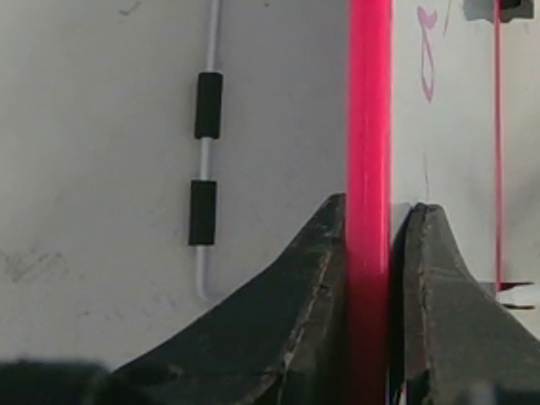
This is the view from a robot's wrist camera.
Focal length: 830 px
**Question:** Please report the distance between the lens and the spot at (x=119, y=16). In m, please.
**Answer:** The camera is 0.326 m from the spot at (x=119, y=16).

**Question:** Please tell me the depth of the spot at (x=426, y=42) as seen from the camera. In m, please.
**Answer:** Somewhere near 0.149 m.

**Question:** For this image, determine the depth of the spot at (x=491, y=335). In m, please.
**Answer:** It's roughly 0.085 m from the lens.

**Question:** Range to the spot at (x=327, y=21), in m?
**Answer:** About 0.371 m.

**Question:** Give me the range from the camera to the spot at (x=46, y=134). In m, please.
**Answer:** 0.313 m or so.

